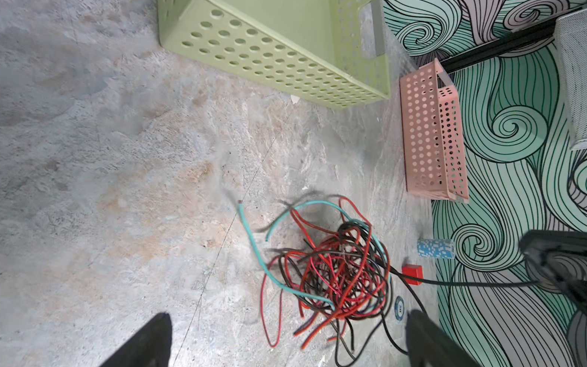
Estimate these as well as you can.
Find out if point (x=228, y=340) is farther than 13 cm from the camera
yes
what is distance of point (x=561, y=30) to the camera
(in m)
0.556 m
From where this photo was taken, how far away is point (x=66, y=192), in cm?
15.6 cm
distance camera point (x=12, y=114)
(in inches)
5.6 in
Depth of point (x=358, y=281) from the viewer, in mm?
289 mm
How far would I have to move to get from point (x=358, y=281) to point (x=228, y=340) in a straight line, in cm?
14.9 cm
